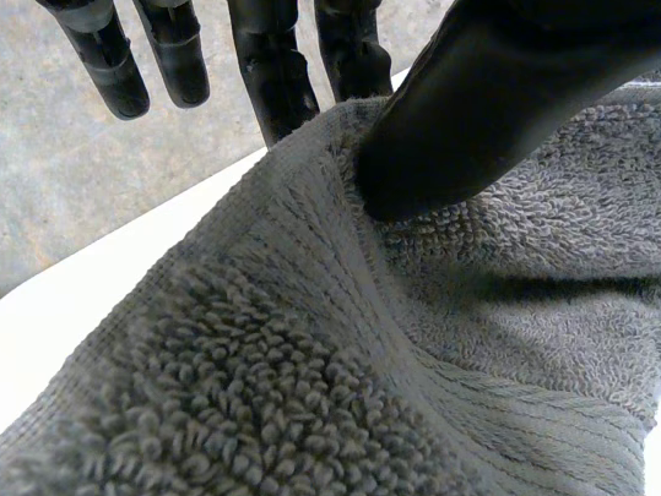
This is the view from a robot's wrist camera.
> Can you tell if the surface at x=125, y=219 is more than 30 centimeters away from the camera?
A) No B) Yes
B)
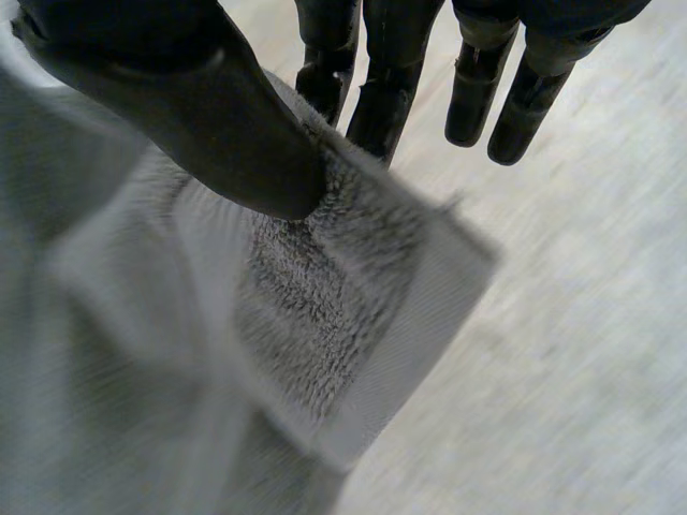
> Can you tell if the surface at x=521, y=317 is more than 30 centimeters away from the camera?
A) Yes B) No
A)
